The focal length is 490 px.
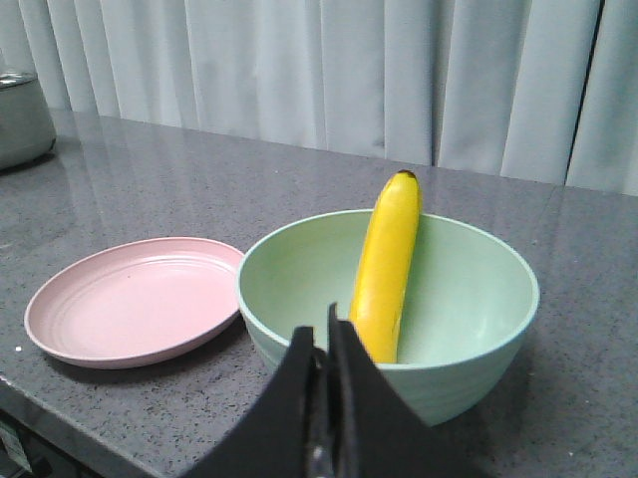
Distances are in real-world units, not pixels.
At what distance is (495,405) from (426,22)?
572mm

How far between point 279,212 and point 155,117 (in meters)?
0.608

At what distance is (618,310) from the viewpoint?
44.9cm

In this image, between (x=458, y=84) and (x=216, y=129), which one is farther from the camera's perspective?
(x=216, y=129)

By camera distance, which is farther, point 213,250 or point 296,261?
point 213,250

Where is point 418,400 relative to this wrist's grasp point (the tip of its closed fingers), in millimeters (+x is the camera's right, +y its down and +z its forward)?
(52, 61, 148)

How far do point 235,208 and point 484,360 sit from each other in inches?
18.76

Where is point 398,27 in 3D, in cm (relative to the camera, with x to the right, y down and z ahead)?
(12.4, -30.2, 74.4)

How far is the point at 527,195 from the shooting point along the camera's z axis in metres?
0.692

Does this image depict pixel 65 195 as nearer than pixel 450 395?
No

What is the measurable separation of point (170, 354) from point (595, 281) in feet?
1.341

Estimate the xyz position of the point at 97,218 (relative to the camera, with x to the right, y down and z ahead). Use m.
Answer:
(-0.293, -0.012, 0.661)

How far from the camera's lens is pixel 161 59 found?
3.432ft

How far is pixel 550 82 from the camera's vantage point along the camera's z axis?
67.8cm

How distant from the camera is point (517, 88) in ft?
2.319

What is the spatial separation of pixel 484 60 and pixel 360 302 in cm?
50.3

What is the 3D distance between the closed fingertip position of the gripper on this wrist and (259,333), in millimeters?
178

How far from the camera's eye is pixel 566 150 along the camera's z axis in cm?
70.6

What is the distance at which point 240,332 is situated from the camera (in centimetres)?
43.1

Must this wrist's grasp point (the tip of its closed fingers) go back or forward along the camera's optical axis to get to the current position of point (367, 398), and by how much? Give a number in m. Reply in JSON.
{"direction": "back", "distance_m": 0.036}

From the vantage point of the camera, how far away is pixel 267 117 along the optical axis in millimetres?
956

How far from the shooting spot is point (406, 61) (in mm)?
760

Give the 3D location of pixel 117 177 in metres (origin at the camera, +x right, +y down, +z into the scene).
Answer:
(-0.325, -0.082, 0.807)

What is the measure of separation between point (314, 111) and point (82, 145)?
0.473 metres

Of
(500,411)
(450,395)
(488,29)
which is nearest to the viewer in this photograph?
(450,395)

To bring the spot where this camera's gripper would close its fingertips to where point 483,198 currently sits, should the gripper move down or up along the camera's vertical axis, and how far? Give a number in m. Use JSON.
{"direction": "up", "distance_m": 0.073}

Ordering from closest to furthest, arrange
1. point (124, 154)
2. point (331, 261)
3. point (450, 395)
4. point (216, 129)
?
point (450, 395)
point (331, 261)
point (124, 154)
point (216, 129)
